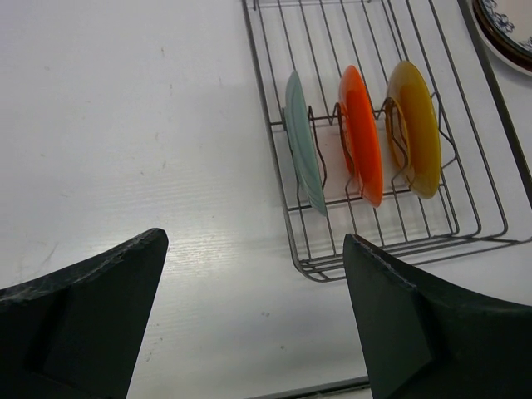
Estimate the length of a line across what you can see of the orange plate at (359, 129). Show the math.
Physical span ≈ 13.1 cm
Opposite edges: (352, 65), (367, 200)
Span in pixels = √((367 - 352)² + (200 - 65)²) = 136 px
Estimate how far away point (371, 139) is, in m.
0.28
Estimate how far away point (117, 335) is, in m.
0.10
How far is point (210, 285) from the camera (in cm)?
36.7
